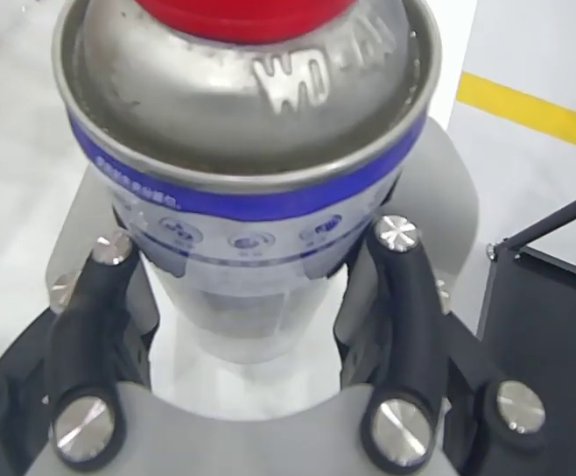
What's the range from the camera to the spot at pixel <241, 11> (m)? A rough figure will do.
0.05 metres
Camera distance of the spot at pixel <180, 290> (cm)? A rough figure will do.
10 centimetres
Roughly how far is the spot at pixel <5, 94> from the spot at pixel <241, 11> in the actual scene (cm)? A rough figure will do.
29 centimetres
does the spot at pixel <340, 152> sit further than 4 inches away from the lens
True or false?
false
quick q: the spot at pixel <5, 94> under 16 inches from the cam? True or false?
true
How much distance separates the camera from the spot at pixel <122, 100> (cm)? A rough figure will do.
6 centimetres
